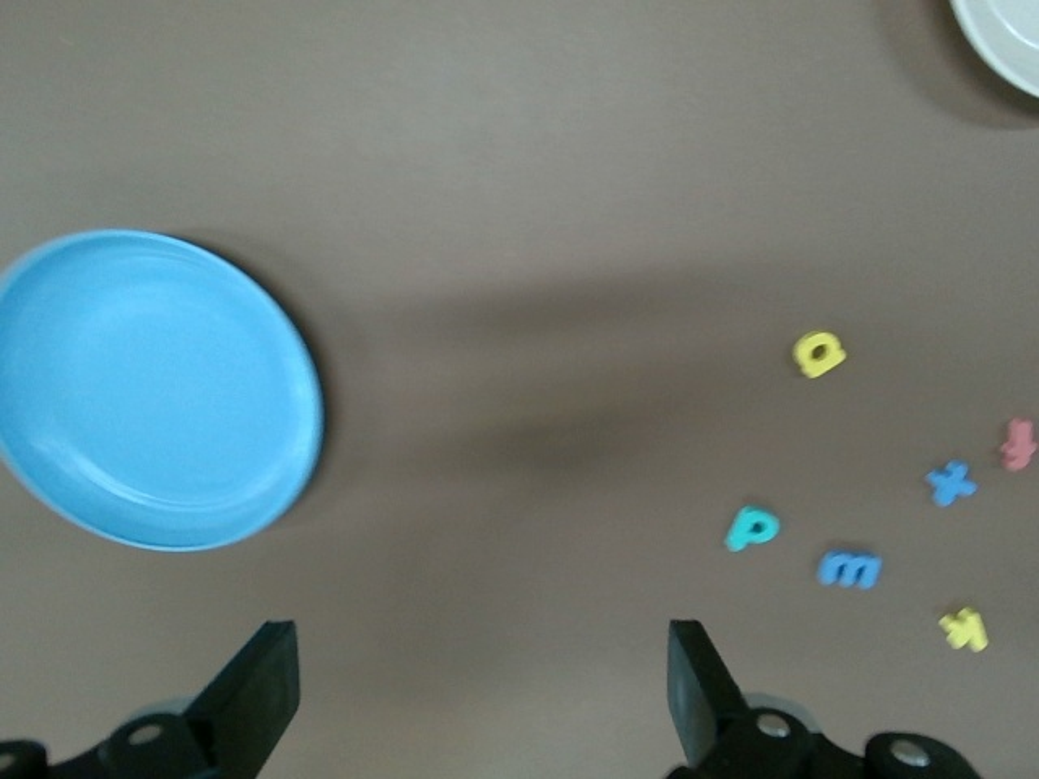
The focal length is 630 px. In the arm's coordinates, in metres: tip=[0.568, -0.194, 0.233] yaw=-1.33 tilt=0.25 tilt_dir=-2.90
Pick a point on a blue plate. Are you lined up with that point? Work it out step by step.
Blue plate: pixel (159, 393)
Going straight down, the gripper lands at: (505, 370)
Error right in the picture: about -0.214 m
Error up in the picture: about -0.007 m
Picture right, in the arm's axes = (cos(yaw), sin(yaw)) = (cos(-1.33), sin(-1.33)) = (0.238, -0.971)
Picture up, in the arm's axes = (-sin(yaw), cos(yaw)) = (0.971, 0.238)
Move = error right * picture right + error up * picture up = -0.214 * (0.238, -0.971) + (-0.007) * (0.971, 0.238) = (-0.058, 0.206) m
New position = tip + move = (0.568, -0.194) + (-0.058, 0.206) = (0.510, 0.012) m
Length of the move = sqrt((-0.058)^2 + 0.206^2) = 0.214 m
Lined up (within 0.02 m)? 0.214 >= 0.02, so no
